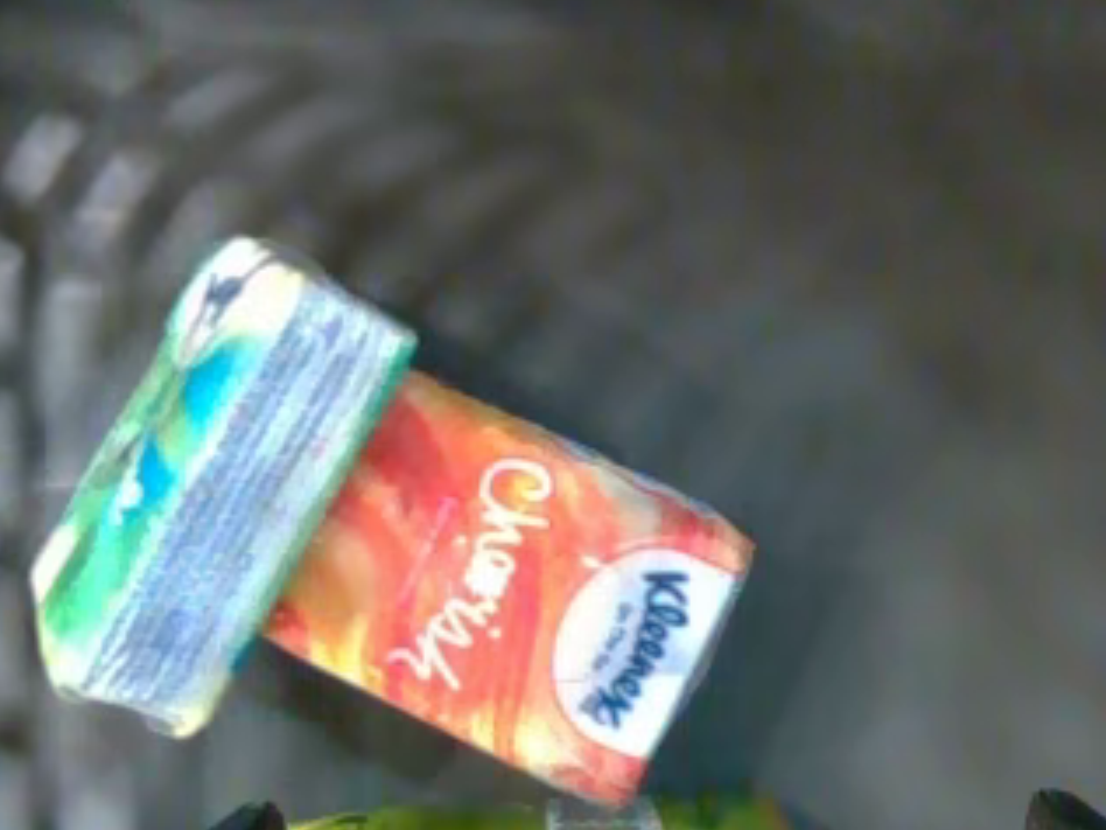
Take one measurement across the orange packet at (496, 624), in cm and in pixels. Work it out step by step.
Physical size ≈ 5.4 cm
Edges: (445, 727), (584, 448)
Size in the image = √((584 - 445)² + (727 - 448)²) = 312 px
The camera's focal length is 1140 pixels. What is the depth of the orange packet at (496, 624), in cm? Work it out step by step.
Depth = focal length × physical size / size in the image = 1140 × 5.4 / 312 = 19.7 cm
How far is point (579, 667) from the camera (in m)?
0.195
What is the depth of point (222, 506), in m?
0.176
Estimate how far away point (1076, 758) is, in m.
0.226
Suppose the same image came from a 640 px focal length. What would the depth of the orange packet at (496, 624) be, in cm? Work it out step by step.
Depth = focal length × physical size / size in the image = 640 × 5.4 / 312 = 11.1 cm
